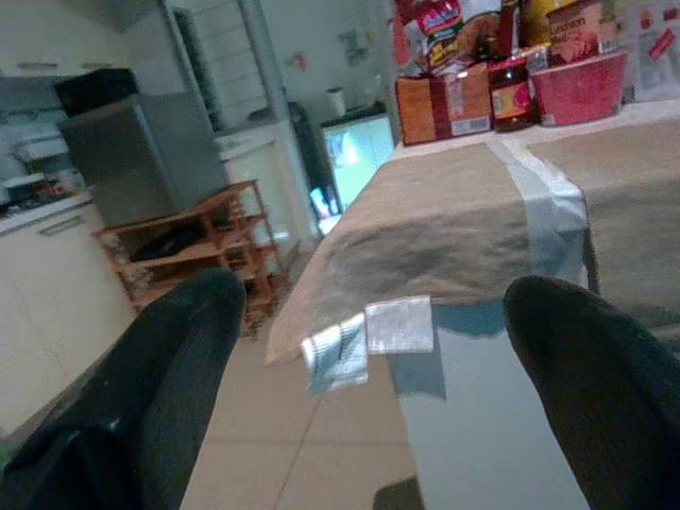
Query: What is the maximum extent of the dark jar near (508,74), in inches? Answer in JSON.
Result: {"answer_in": 4.2}
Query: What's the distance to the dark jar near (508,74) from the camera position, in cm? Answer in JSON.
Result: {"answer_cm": 66.3}
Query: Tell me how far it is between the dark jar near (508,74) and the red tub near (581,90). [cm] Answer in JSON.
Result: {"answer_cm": 11.6}
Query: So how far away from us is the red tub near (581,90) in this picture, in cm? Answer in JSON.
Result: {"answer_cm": 58.9}
